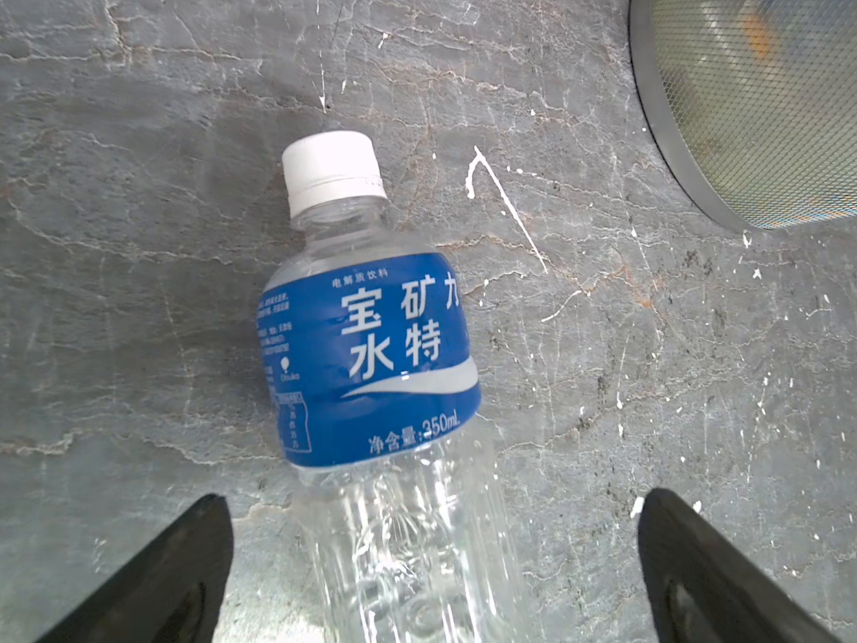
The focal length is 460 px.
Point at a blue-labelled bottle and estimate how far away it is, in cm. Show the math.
Position in the image: (372, 375)
Edges: (281, 441), (480, 398)
Apparent span = sqrt((480 - 281)^2 + (441 - 398)^2) = 204 px
Actual span: about 5.6 cm
Distance from the camera = focal length * actual span / apparent span = 460 * 5.6 / 204 = 12.6 cm
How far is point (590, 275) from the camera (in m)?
0.253
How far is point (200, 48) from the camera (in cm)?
16.9
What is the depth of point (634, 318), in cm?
26.7
